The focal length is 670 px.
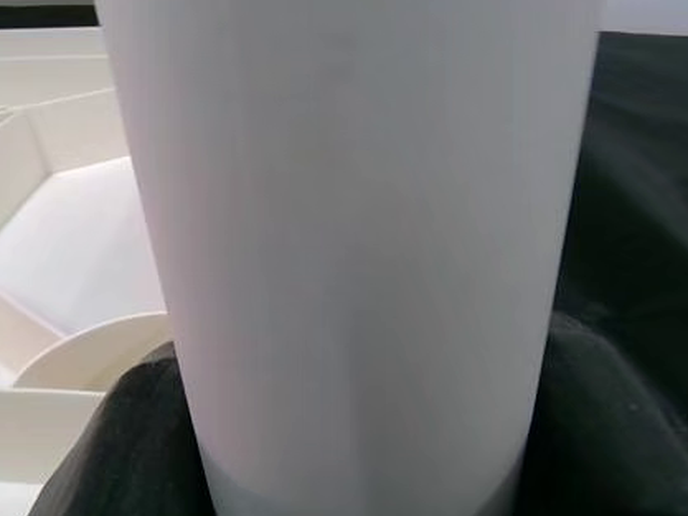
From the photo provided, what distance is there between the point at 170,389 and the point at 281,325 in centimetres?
2.0

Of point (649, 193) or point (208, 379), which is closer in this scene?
point (208, 379)

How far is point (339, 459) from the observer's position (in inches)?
2.25

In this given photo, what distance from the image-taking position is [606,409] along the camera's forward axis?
0.063m

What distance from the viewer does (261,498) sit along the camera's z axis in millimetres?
61

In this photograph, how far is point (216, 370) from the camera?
0.057 metres

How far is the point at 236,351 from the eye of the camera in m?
0.055

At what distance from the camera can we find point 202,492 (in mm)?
65

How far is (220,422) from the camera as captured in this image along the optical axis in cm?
5.9

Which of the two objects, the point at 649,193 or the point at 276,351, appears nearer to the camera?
the point at 276,351

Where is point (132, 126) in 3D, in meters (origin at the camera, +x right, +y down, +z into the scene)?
(-0.017, -0.011, 0.054)

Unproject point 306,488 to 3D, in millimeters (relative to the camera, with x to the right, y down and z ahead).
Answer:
(-3, 21, 59)

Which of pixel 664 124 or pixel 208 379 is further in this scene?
pixel 664 124

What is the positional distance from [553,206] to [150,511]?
4.3 cm

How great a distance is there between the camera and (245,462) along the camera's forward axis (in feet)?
0.196

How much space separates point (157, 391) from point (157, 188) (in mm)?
23

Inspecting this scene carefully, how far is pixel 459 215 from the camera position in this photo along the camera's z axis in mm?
53

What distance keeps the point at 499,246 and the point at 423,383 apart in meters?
0.013

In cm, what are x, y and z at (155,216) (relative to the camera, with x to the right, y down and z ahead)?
(-1.6, -0.3, 5.6)
